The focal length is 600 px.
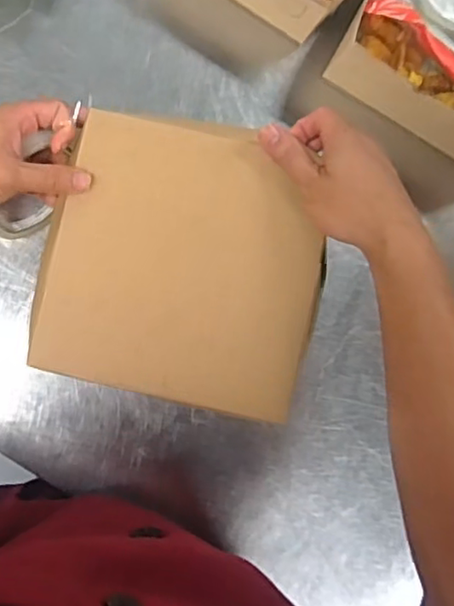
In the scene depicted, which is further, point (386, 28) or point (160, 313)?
point (386, 28)

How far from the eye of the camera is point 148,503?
1.715 feet

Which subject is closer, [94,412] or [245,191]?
[245,191]

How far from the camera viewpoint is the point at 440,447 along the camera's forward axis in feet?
1.298

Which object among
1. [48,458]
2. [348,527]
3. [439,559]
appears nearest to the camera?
[439,559]

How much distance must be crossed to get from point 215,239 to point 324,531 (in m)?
0.275

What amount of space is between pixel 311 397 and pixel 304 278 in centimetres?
14.0

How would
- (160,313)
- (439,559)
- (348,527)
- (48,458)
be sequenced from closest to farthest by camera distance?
(439,559) < (160,313) < (48,458) < (348,527)

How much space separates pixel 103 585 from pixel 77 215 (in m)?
0.244

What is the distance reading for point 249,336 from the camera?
0.459 meters

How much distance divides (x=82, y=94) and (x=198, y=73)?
11.1 cm

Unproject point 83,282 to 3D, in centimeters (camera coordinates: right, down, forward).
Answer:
(-10.8, -1.7, 43.9)

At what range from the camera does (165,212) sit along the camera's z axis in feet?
1.481

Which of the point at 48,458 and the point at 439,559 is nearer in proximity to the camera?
the point at 439,559

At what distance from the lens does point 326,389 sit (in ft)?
1.837

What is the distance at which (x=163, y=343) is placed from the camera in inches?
17.77

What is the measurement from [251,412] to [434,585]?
0.496 ft

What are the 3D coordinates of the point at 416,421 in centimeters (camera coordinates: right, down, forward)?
(11.6, 7.2, 40.8)

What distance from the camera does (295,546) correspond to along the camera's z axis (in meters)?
0.546

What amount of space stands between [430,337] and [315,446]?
0.633 feet

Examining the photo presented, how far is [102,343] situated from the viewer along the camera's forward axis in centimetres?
44.3

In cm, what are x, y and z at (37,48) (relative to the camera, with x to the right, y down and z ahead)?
(-17.2, -23.2, 51.0)

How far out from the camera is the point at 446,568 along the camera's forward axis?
395 mm
